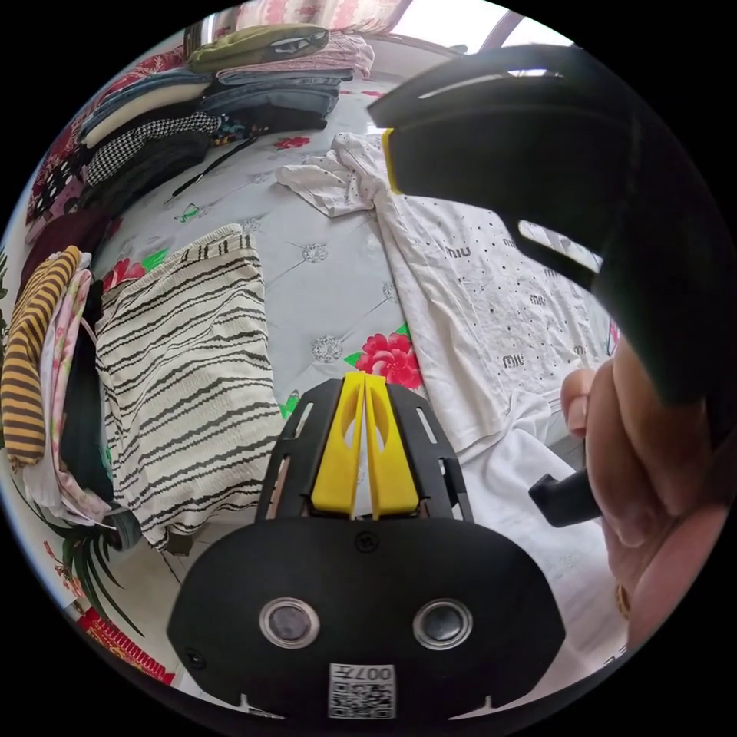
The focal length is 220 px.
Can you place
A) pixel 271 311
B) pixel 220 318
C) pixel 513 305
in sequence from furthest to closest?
pixel 513 305 → pixel 271 311 → pixel 220 318

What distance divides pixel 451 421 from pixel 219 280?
1.149 feet

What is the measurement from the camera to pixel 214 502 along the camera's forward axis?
0.144 metres

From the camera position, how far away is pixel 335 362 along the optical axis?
0.263m

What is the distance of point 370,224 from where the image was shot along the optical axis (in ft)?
0.986

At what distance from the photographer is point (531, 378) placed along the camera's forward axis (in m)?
0.307

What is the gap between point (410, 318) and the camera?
281mm

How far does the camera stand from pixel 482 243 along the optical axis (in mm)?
328

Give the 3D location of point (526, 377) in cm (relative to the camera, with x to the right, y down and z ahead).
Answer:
(25.5, 0.6, 30.6)

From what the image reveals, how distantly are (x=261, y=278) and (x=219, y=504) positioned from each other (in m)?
0.264

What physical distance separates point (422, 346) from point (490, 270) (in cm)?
20.7

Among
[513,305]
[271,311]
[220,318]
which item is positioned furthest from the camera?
[513,305]

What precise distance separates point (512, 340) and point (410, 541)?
36.1cm

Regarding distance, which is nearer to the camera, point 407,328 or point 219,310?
point 219,310

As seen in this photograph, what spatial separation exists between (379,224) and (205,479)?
39.4 cm

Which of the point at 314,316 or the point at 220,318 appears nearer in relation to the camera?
the point at 220,318

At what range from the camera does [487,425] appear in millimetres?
250

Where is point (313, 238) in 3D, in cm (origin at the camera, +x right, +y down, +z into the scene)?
(-8.9, -20.2, 28.1)

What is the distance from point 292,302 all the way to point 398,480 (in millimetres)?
260

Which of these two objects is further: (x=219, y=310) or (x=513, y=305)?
(x=513, y=305)

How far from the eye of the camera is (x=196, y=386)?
16.2 cm

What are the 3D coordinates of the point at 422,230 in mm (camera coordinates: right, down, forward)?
(80, -229, 298)

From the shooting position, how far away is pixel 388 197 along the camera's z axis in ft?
0.878
